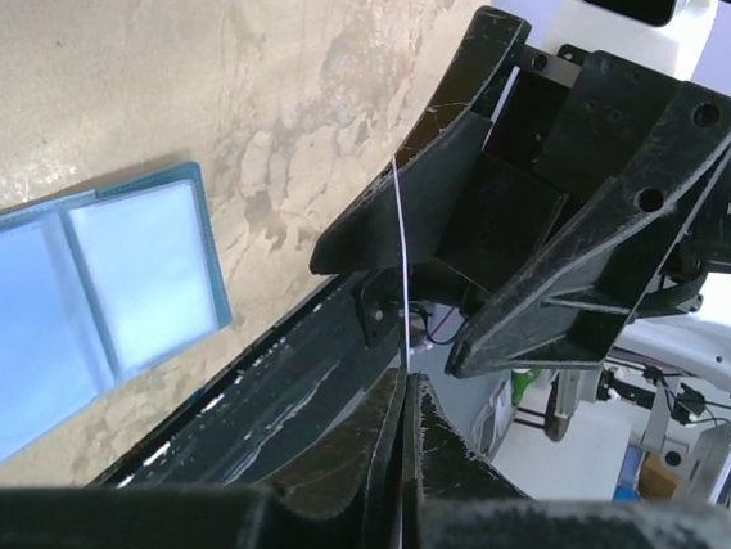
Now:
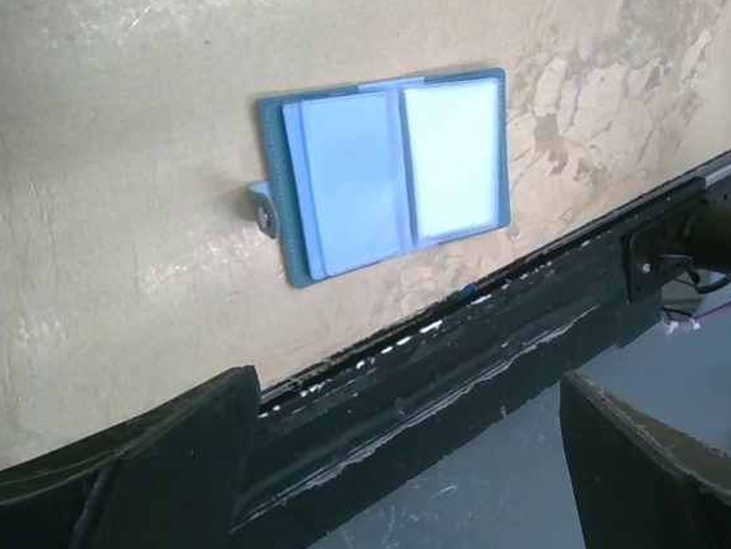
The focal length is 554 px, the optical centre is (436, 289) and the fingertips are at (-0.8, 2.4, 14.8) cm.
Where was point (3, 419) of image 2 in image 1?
out of view
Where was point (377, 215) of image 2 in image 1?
[58, 364]
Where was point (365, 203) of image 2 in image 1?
[37, 357]
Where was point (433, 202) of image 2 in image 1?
[133, 327]
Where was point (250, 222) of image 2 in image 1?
out of view
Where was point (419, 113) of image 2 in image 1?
[93, 235]
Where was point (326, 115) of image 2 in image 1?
out of view
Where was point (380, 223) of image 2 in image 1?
[65, 372]
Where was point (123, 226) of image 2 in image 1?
out of view
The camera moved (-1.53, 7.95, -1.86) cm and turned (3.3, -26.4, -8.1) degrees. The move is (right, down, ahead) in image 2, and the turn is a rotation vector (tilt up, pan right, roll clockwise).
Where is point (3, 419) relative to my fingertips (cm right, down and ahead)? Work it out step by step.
In image 1: out of view, so can't triangulate
Estimated depth ≈ 25.1 cm
Right of the camera ≈ -19.9 cm
Down from the camera ≈ 6.0 cm
From the fingertips = (right, down, depth) − fingertips = (-19.9, 6.0, 25.1) − (-0.8, 2.4, 14.8) = (-19.1, 3.6, 10.3) cm
Between the fingers? no
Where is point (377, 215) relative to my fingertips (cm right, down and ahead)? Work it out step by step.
In image 1: (58, 364)
Lens distortion: small
Without the rotation = (58, 364) rotated by (-3.3, 26.4, 8.1) degrees = (350, 353)
Disparity in y = 353 − 215 = 138 px
Pixels from centre = 353 − 289 = 64 px
Depth = (focal length × move down − pixels from centre × move ahead) ÷ disparity = (554 × 7.95 − 64 × (-1.86)) ÷ 138 = (4404.3 − (-119.04)) ÷ 138 = 4523.34 ÷ 138 = 32.8 cm
Right of the camera = (x − centre x) × depth ÷ focal length = (377 − 436) × 32.8 ÷ 554 = -3.5 cm
Down from the camera = (y − centre y) × depth ÷ focal length = (215 − 289) × 32.8 ÷ 554 = -4.4 cm
From the fingertips = (right, down, depth) − fingertips = (-3.5, -4.4, 32.8) − (-0.8, 2.4, 14.8) = (-2.7, -6.8, 18.0) cm
Between the fingers? no
